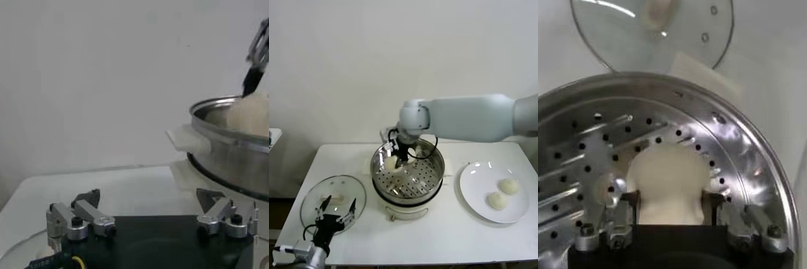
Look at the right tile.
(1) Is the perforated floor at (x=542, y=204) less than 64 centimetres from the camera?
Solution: Yes
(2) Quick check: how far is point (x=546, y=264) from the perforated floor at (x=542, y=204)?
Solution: 5.4 centimetres
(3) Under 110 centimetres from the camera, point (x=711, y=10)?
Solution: Yes
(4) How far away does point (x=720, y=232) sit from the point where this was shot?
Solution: 16.2 centimetres
